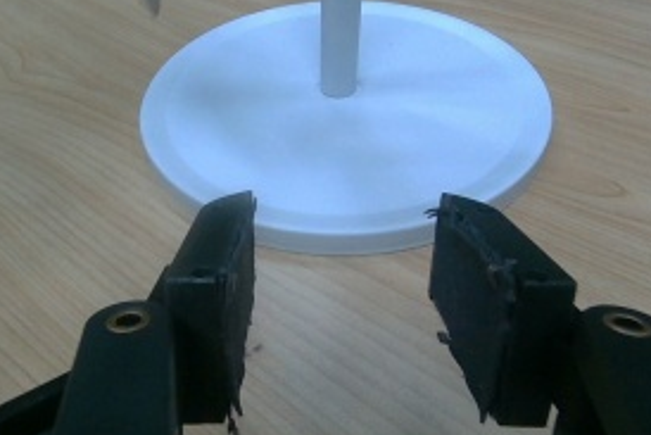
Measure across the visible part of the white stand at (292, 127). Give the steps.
True span ~ 19.8 cm
Edge pixels: (141, 127), (552, 127)
Apparent span = 552 - 141 = 411 px
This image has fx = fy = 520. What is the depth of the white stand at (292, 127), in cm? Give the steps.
Depth = focal length * true span / apparent span = 520 * 19.8 / 411 = 25.1 cm
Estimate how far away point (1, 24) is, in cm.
38.1
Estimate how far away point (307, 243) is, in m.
0.207
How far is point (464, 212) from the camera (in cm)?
9.4
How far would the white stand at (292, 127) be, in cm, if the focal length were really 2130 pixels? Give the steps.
Depth = focal length * true span / apparent span = 2130 * 19.8 / 411 = 102.6 cm
